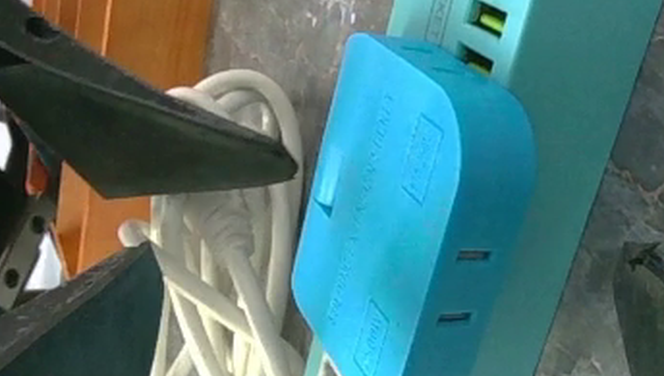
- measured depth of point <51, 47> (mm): 236
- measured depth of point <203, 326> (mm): 287
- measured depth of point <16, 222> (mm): 268
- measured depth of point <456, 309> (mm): 149
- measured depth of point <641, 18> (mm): 153
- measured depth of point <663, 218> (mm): 154
